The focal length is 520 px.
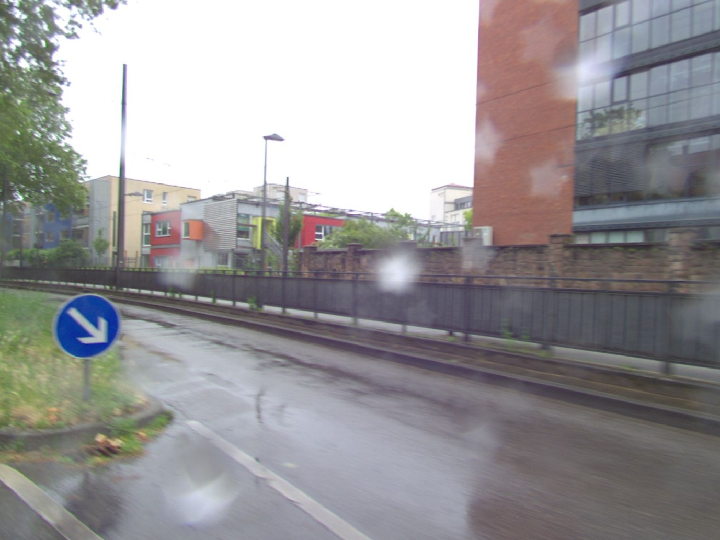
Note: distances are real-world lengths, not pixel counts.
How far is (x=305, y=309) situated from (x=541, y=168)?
58.9 ft

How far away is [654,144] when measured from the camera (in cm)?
2320

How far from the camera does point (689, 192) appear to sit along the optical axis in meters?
20.5

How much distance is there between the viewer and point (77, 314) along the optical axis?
25.8 ft

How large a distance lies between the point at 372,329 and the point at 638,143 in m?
18.3

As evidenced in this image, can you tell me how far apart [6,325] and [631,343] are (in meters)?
8.36

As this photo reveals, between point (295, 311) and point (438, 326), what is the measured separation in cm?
438

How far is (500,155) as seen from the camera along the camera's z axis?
2696 cm

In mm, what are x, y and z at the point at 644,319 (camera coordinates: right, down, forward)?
(3168, 536, 5803)

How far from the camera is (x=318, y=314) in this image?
428 inches

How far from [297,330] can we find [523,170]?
64.1 feet

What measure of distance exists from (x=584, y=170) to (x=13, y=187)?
1906 inches

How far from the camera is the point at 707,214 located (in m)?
19.8

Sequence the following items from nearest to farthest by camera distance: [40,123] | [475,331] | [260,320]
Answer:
[40,123], [475,331], [260,320]

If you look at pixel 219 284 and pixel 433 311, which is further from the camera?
pixel 219 284

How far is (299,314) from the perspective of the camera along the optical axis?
440 inches

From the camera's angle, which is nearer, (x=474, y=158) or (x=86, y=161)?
(x=474, y=158)

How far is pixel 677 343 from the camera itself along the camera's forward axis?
5.70 meters

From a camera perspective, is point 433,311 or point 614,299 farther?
point 433,311

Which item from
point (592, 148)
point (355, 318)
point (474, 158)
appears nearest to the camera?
point (355, 318)

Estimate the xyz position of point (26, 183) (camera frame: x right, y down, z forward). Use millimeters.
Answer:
(-29771, -7460, 46591)

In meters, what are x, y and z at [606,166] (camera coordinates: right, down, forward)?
(10.78, -4.39, 22.81)

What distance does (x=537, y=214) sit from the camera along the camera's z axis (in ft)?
82.9
